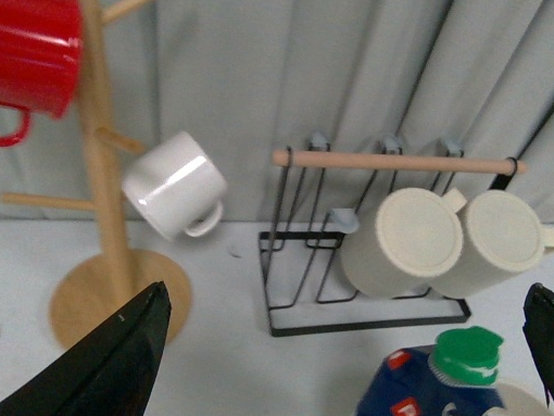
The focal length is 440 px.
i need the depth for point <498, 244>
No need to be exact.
Close to 13 inches.
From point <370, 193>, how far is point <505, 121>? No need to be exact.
Looks like 6 inches.
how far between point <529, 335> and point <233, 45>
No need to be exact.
Somewhere around 12 inches.
